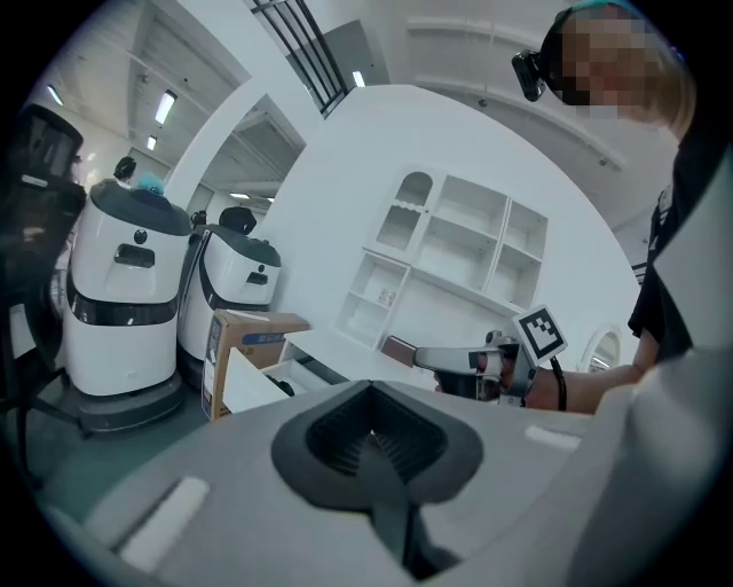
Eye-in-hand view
Q1. Given the spot at (220, 226) and the spot at (235, 188), return the one farther from the camera.
A1. Of the pair the spot at (220, 226) and the spot at (235, 188), the one farther out is the spot at (235, 188).

Q2. Depth estimate for the spot at (228, 299), please. Answer in mm. A rough figure will do.
A2. The spot at (228, 299) appears at a camera distance of 860 millimeters.

Q3. Please tell me the depth of the spot at (378, 155) as seen from the camera. Answer in mm. A rough figure will do.
A3. Judging by eye, the spot at (378, 155) is 1260 millimeters from the camera.

Q4. How much more distant than the spot at (222, 217) is the spot at (338, 208) (mm)? A rough figure will do.
A4. The front-to-back separation from the spot at (222, 217) back to the spot at (338, 208) is 402 millimeters.

Q5. What's the length of the vector from the spot at (378, 155) to the spot at (505, 190) (mm)? A rough figure will do.
A5. As the crow flies, the spot at (378, 155) to the spot at (505, 190) is 1059 millimeters.

Q6. Find the depth of the spot at (505, 190). Answer in mm. A rough figure will do.
A6. The distance between the lens and the spot at (505, 190) is 939 millimeters.

